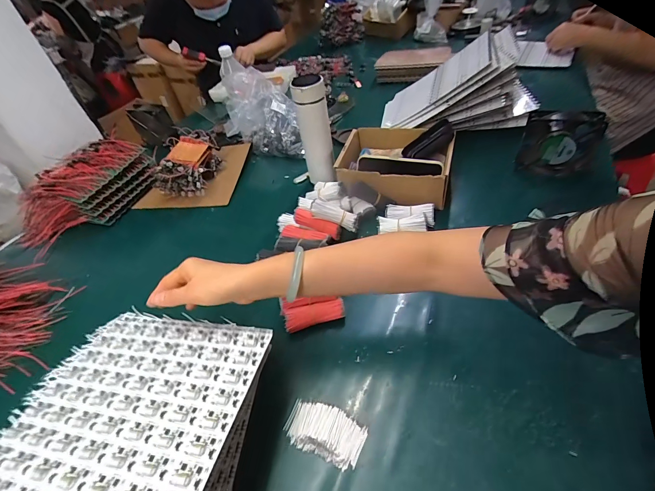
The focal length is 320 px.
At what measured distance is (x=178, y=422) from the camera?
30.5cm

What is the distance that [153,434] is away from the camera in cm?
30.1

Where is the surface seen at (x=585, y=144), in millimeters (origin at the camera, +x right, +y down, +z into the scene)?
(456, -179, 568)

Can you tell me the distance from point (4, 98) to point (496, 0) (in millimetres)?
2153

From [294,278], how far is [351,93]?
939 millimetres

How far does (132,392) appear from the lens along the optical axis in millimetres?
344

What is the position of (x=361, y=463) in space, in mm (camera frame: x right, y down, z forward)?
(38, 245, 362)

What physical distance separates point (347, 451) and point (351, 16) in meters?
1.703

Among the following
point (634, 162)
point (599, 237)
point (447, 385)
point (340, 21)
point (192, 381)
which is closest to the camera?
point (599, 237)

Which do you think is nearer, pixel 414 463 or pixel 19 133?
pixel 414 463

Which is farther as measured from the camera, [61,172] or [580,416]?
[61,172]

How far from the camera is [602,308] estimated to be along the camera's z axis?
0.276 metres

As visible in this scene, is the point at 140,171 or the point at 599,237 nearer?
the point at 599,237

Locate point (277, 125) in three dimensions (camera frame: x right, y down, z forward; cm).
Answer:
(-13.4, -32.1, 85.8)

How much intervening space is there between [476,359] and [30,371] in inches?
26.19

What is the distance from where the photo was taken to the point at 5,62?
1500 millimetres

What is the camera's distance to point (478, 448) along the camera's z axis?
1.177 feet

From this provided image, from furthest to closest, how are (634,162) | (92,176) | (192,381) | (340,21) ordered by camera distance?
(340,21) > (634,162) > (92,176) > (192,381)

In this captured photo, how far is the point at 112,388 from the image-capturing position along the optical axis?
0.352 metres

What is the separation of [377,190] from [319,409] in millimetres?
402

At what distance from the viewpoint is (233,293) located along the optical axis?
368 millimetres

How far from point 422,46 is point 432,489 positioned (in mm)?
1376

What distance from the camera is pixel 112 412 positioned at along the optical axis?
328 mm
